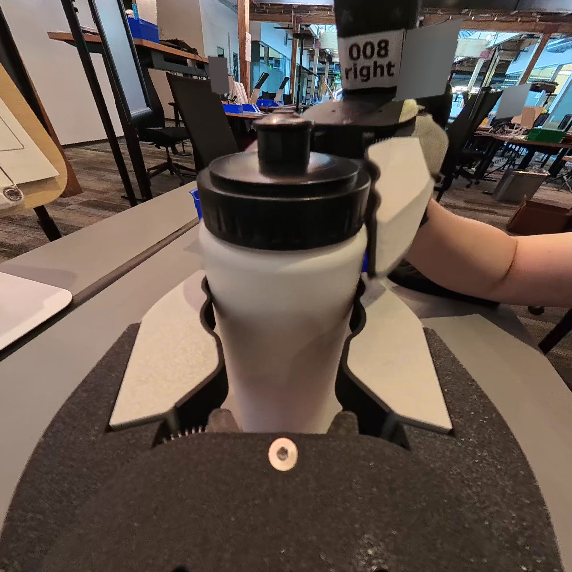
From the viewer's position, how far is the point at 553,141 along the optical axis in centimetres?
306.7

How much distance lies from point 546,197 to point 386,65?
17.595 feet

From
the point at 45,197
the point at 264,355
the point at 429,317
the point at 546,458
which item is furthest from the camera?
the point at 429,317

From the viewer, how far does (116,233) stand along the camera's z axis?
0.46m

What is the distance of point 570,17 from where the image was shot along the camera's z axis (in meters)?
4.40

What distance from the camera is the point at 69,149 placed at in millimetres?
3956

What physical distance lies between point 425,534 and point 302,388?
84 millimetres

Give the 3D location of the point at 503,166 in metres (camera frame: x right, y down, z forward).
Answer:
(3.979, -2.187, 4.387)

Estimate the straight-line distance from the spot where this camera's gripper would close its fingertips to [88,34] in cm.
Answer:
270.2

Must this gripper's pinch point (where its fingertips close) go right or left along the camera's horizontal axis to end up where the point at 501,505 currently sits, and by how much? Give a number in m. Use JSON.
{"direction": "right", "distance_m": 0.043}

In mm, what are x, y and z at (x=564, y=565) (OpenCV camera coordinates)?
(184, 185, 158)

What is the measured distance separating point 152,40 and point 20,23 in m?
3.30

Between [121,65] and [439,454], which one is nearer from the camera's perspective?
[439,454]

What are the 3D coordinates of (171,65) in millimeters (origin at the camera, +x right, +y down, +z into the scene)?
(-936, -1798, 1961)

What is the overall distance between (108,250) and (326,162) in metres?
0.45

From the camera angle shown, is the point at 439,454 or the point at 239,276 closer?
the point at 439,454

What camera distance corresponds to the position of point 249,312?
0.09m

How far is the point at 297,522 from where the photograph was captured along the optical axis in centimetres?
4.1

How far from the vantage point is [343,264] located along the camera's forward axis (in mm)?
83

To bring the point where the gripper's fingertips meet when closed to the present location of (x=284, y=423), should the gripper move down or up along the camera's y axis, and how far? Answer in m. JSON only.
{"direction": "down", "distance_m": 0.087}

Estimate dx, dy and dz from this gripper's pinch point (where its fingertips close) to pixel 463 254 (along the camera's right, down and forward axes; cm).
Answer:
(22.5, -3.2, 15.8)

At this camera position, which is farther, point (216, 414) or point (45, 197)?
point (45, 197)

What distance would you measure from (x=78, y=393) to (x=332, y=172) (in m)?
0.10

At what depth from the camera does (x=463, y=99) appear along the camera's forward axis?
4911mm

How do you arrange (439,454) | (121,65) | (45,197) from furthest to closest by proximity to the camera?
(121,65), (45,197), (439,454)

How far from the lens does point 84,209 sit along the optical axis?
2.20 m

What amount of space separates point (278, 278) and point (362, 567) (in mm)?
64
